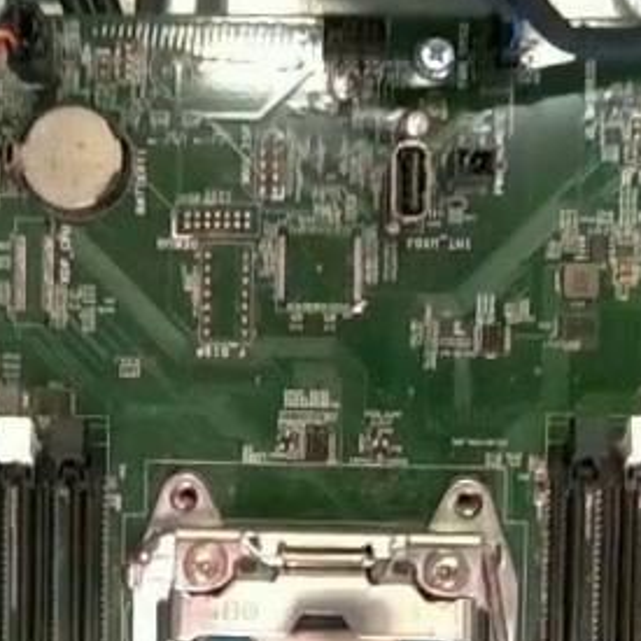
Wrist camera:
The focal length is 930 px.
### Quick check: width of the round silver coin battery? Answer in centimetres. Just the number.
2.1

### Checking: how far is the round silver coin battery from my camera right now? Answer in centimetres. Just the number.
17.8

